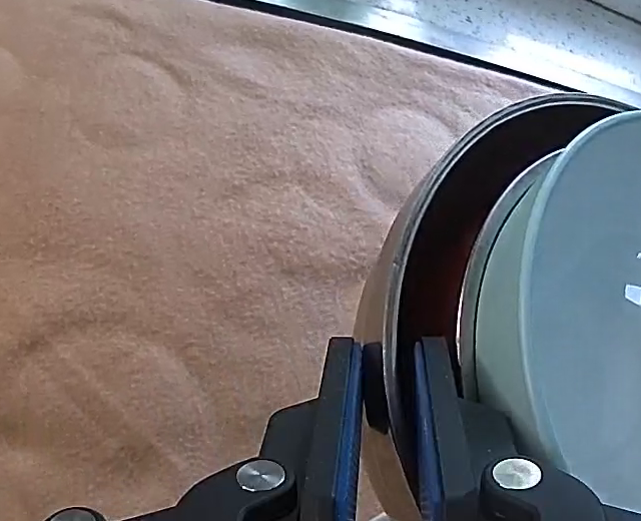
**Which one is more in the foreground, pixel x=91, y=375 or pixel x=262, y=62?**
pixel x=91, y=375

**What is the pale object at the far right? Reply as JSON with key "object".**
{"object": "bowl"}

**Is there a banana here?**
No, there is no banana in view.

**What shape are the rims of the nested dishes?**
Round

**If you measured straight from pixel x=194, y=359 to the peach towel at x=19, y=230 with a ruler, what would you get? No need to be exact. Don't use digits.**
nine centimetres

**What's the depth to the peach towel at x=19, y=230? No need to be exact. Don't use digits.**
twenty-three centimetres

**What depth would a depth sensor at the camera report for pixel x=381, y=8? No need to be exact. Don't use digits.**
thirty-eight centimetres

